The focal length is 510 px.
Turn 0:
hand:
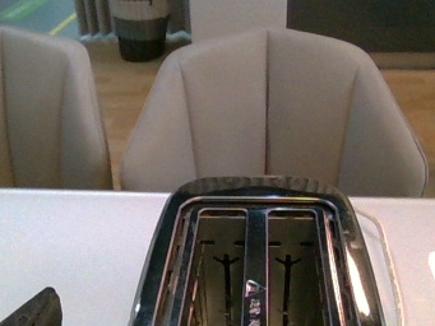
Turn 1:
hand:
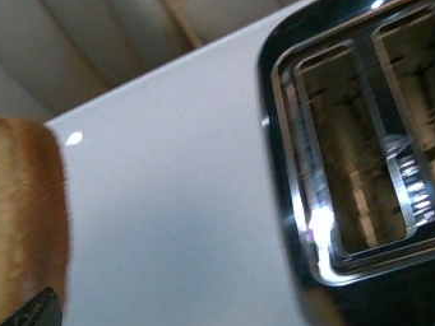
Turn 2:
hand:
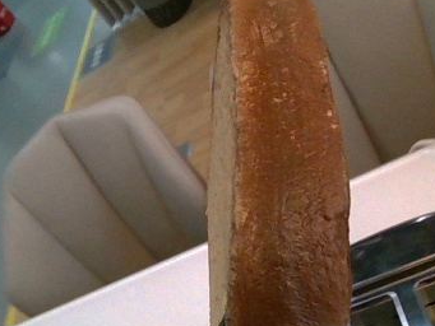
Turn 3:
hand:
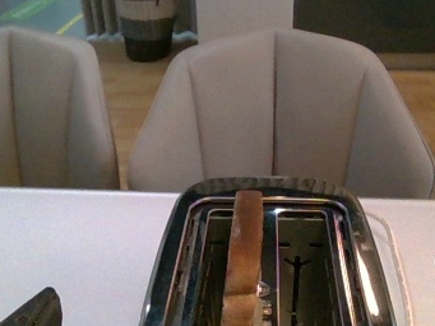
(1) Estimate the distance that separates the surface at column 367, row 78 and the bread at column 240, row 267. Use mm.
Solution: 656
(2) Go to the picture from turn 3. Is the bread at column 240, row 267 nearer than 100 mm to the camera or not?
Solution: No
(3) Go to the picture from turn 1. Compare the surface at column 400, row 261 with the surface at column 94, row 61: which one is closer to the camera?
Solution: surface at column 400, row 261
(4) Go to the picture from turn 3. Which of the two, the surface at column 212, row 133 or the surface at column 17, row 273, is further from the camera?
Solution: surface at column 212, row 133
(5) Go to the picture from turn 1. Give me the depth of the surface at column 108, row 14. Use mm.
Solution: 880
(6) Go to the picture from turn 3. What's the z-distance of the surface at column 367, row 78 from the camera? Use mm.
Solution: 858
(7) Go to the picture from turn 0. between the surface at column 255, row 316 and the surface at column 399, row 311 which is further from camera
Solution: surface at column 399, row 311
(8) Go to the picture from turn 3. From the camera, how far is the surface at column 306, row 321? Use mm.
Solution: 449
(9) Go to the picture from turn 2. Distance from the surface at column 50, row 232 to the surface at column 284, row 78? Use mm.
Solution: 987
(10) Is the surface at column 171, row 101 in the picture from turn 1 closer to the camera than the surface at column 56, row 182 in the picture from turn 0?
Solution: Yes
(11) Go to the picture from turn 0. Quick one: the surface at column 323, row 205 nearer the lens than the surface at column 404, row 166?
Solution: Yes
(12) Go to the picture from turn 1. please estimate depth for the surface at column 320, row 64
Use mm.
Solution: 335
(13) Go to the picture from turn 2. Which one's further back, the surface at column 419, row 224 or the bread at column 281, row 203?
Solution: surface at column 419, row 224
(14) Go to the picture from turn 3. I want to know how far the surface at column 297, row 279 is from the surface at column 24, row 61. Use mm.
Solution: 740
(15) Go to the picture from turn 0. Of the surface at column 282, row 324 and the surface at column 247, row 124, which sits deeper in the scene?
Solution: surface at column 247, row 124
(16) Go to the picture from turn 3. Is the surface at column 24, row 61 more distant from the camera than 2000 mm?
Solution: No
